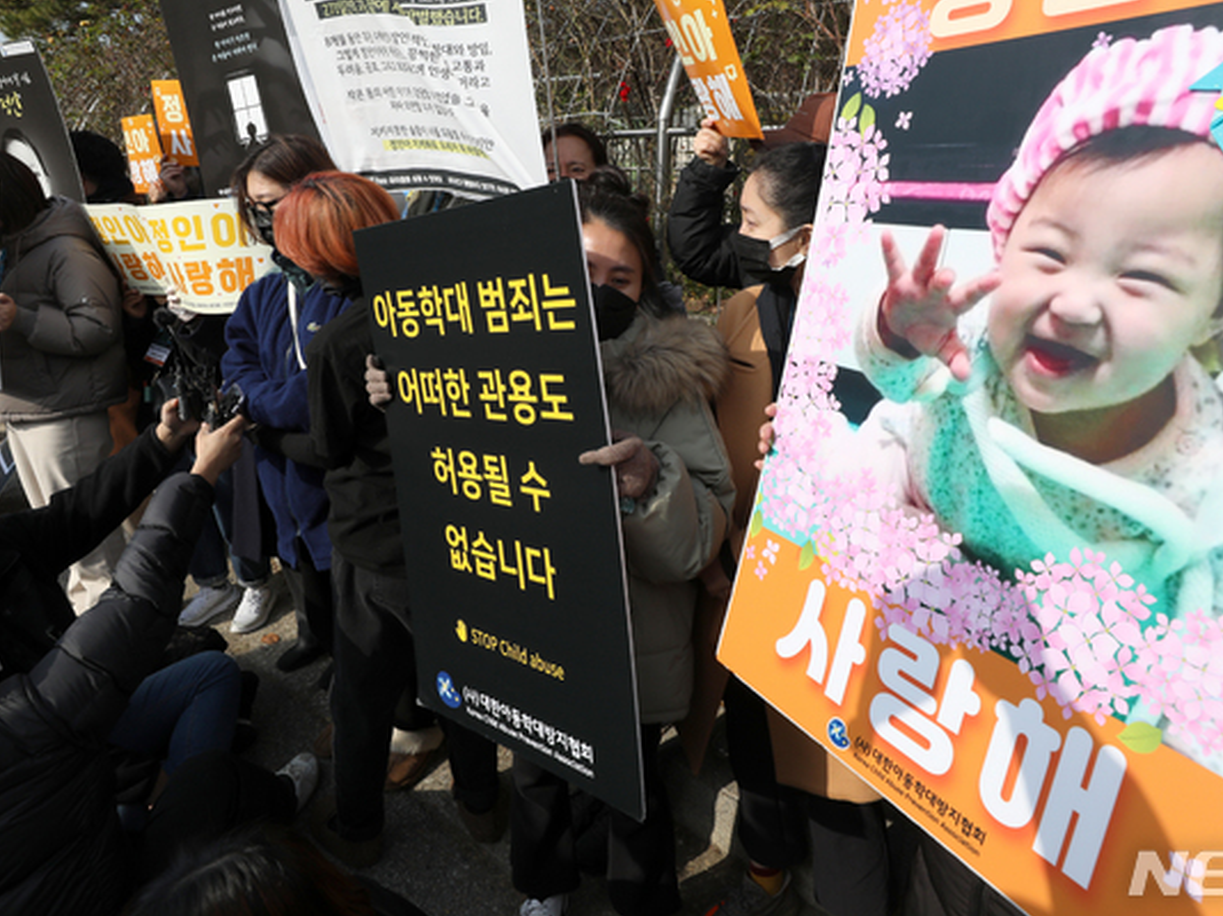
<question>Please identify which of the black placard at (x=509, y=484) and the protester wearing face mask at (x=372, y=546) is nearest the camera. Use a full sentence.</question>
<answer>For the black placard at (x=509, y=484) versus the protester wearing face mask at (x=372, y=546), closer to the camera is the black placard.</answer>
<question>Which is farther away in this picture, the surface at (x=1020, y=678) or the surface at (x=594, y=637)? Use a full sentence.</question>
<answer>Given the surface at (x=1020, y=678) and the surface at (x=594, y=637), the farther one from the lens is the surface at (x=594, y=637).</answer>
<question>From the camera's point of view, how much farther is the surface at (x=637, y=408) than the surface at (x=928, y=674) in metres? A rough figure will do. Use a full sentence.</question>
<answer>Along the optical axis, the surface at (x=637, y=408) is offset behind the surface at (x=928, y=674) by 0.5 m.</answer>
